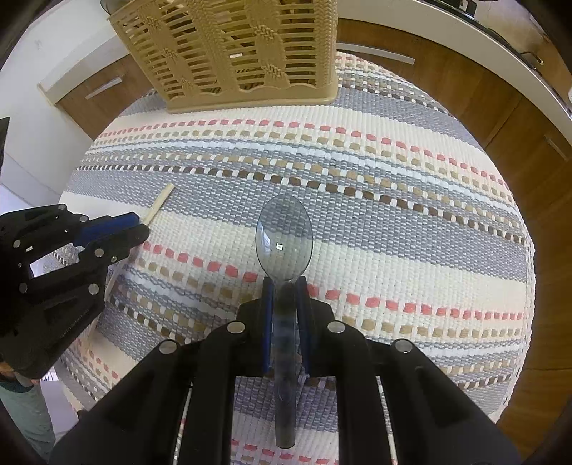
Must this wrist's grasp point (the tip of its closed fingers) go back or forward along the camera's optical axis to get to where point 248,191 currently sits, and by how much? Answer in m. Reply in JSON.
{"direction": "forward", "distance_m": 0.024}

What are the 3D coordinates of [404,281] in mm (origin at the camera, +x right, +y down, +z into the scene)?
(76, 31, 124)

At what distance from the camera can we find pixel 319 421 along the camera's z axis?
10.2 centimetres

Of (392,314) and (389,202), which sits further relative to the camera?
(389,202)

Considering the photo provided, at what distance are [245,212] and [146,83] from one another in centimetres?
37.3

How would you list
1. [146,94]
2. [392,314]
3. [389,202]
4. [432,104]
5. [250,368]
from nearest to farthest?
1. [250,368]
2. [392,314]
3. [389,202]
4. [432,104]
5. [146,94]

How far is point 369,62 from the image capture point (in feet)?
0.614

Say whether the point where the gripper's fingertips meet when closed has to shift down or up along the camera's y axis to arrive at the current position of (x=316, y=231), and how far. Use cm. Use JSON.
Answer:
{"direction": "up", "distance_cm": 3.8}

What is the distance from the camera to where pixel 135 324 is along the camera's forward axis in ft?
0.435

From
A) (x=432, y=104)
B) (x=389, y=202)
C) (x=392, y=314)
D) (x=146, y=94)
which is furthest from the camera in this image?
(x=146, y=94)

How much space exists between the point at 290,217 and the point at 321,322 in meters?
0.070

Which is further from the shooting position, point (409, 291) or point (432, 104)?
point (432, 104)

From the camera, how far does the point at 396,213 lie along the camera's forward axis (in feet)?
0.450

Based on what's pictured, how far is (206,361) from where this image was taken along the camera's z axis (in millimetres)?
60

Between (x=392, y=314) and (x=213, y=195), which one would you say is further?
(x=213, y=195)

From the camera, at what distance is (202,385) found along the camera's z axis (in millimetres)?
50

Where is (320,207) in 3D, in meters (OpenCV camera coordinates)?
(0.024, -0.017, 0.144)

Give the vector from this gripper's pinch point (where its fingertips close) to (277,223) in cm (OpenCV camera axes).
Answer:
(-0.6, -4.3, 0.6)

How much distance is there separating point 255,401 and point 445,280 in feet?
0.490

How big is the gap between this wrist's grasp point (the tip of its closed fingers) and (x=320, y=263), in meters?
0.027

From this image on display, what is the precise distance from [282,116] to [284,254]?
123mm

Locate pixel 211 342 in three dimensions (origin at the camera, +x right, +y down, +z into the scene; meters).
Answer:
(-0.027, 0.039, 0.069)

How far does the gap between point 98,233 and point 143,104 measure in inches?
8.38

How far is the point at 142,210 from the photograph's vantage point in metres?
0.162

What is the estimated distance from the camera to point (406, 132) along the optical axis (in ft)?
0.512

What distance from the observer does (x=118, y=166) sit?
185 mm

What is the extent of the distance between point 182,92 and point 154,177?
9.1 cm
